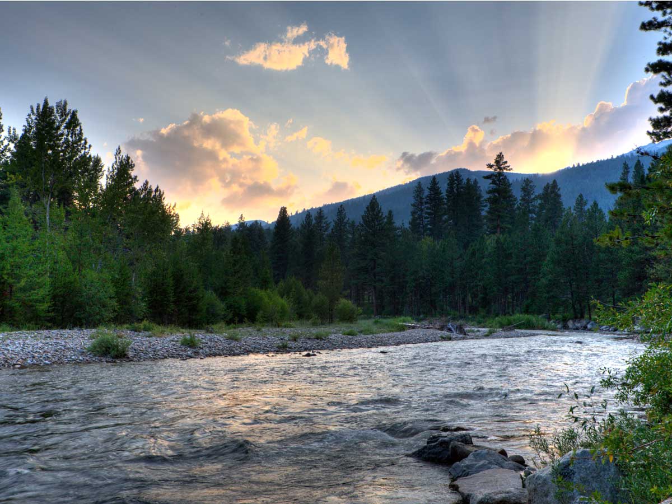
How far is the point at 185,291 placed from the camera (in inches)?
1265

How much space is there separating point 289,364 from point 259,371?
2.44 meters

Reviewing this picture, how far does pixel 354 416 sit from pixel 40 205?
32.7 meters

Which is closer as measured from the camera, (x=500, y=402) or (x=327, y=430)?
(x=327, y=430)

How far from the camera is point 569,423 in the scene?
8031mm

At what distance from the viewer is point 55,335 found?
19828 mm

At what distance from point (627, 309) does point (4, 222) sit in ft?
101

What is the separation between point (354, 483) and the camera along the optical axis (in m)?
5.61

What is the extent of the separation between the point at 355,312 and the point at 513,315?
2588 cm

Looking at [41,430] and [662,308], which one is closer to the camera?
[662,308]

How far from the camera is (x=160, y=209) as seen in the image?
40781mm

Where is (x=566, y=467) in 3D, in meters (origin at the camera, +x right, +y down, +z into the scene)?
(2.26, 2.11, 3.96)

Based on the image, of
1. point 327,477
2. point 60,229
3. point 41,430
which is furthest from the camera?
point 60,229

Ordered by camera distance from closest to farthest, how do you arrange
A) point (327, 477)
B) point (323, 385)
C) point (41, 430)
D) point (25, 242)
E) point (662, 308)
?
point (662, 308)
point (327, 477)
point (41, 430)
point (323, 385)
point (25, 242)

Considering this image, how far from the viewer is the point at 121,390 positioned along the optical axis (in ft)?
37.2

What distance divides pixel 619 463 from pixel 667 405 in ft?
3.80

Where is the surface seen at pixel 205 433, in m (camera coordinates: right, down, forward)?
(-2.48, 3.45, 7.68)

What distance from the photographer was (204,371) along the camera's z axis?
1527 centimetres

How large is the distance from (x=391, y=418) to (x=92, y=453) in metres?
5.83

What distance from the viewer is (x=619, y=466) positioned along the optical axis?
3.69 m

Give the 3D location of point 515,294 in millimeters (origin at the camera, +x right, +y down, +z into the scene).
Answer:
(30902, 7280, 69688)

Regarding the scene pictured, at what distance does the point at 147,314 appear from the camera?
99.6 ft

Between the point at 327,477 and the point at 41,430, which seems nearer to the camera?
the point at 327,477
